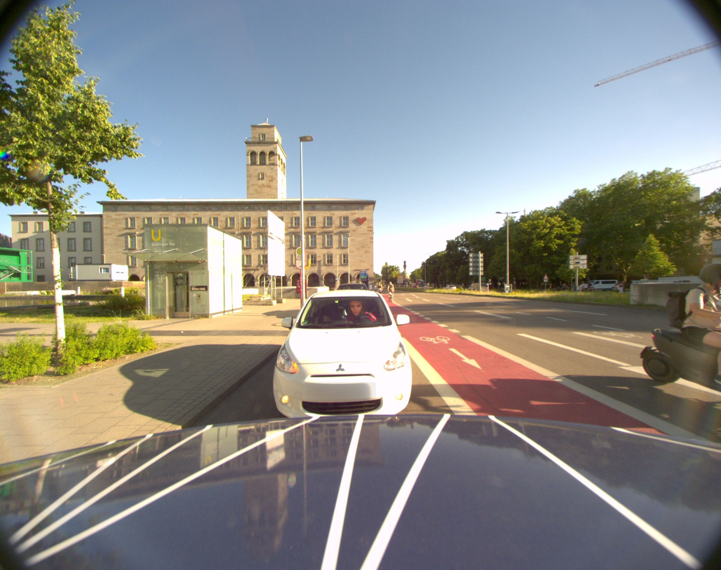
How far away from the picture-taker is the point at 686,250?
46.9 metres

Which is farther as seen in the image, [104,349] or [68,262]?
[68,262]

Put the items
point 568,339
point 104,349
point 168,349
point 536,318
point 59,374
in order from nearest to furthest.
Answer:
1. point 59,374
2. point 104,349
3. point 168,349
4. point 568,339
5. point 536,318

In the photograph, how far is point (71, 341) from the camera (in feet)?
18.8

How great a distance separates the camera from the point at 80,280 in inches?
1745

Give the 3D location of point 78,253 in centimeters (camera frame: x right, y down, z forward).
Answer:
(-6534, -784, 5831)

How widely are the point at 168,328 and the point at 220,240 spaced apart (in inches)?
191

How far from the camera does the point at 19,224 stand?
57955 mm

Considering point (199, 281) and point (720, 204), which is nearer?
point (199, 281)

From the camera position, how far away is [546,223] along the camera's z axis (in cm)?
5282

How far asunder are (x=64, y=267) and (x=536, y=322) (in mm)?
89755

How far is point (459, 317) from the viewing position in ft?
38.7

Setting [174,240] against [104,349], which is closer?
[104,349]

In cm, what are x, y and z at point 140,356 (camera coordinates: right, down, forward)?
(-493, 153, 562)

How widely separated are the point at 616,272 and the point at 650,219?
75.7ft

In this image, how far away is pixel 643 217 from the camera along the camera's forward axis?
5816 cm

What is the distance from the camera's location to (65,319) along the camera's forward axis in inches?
443

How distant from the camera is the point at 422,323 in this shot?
34.8ft

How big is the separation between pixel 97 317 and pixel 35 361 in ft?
33.6

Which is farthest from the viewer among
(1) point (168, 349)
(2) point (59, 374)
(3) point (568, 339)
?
(3) point (568, 339)

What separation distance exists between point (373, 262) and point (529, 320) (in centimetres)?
4633

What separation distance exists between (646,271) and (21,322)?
4830 cm

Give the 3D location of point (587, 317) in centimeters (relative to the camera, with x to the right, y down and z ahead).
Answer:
(942, 124, 1056)
